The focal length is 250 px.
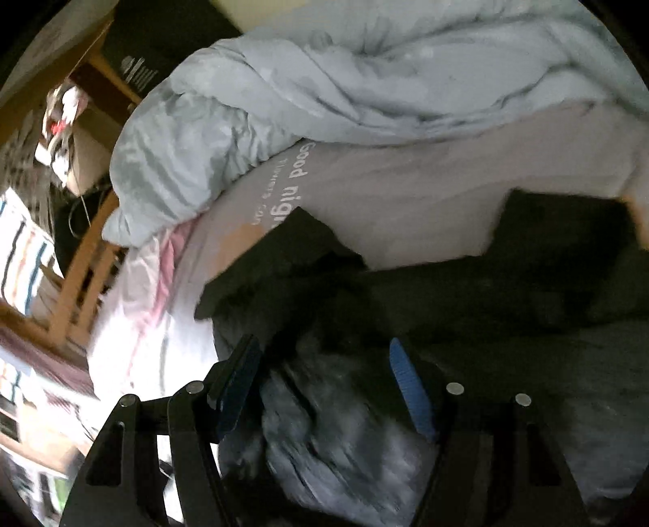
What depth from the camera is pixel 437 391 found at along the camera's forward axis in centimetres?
7.2

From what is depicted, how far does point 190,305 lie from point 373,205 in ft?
1.130

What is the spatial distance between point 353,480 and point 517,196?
27.5 cm

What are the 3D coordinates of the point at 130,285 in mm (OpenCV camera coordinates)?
(-456, 26, 462)

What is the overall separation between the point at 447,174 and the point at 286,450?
0.332m

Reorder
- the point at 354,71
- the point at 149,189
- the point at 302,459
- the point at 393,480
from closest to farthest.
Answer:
the point at 393,480 < the point at 302,459 < the point at 354,71 < the point at 149,189

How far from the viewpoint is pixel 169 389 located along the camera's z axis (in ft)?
1.041

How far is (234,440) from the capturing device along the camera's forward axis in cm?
18.2

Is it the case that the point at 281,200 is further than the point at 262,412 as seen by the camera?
Yes

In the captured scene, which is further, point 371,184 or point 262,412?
point 371,184

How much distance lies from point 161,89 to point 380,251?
2.389ft

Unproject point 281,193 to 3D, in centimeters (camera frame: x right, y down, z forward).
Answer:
(-7.2, -13.9, 40.9)

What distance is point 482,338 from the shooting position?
0.142 metres

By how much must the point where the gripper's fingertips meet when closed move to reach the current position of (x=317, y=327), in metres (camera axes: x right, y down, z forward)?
(-0.006, 0.008, 0.074)

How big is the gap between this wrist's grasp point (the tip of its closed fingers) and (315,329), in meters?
0.075

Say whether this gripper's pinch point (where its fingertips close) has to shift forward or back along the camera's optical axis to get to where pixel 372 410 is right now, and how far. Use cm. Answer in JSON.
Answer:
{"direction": "forward", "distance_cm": 3.1}

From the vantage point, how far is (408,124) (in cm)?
25.9

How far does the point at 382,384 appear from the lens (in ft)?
0.545

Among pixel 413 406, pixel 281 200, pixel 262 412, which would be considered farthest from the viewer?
pixel 281 200

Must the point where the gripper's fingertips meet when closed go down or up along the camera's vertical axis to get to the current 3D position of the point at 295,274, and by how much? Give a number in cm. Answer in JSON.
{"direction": "up", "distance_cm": 3.6}

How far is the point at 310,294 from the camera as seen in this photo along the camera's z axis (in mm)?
218

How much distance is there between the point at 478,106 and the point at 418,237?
20.6 centimetres

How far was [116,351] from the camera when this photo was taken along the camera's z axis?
41.9 cm

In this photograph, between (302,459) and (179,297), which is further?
(179,297)

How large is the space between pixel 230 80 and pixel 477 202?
41.6 cm

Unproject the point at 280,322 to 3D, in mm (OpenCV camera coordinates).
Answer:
(-37, 41, 208)

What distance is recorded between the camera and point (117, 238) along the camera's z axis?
486 millimetres
